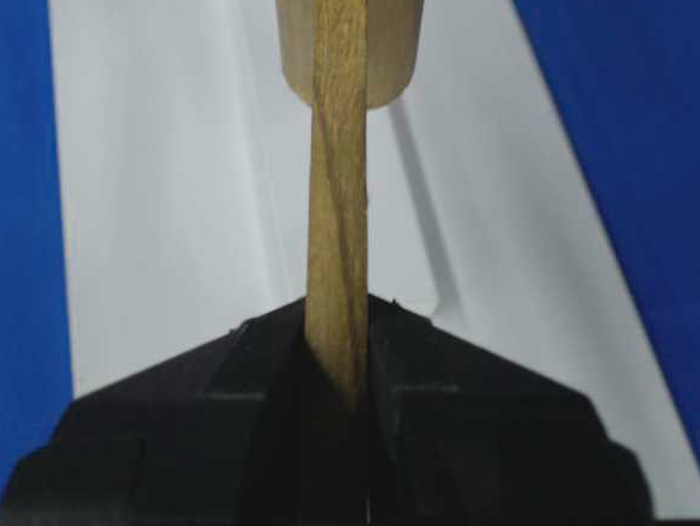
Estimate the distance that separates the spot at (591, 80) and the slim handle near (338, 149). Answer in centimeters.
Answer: 27.8 cm or so.
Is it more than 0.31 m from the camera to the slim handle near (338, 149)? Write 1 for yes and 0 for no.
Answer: 0
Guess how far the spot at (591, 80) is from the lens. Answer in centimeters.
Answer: Maybe 37.3 cm.
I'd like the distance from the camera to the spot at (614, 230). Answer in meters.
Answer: The spot at (614, 230) sits about 0.338 m away.
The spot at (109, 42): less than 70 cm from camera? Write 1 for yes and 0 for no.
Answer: 1
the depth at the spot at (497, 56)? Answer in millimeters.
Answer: Looks like 369 mm.
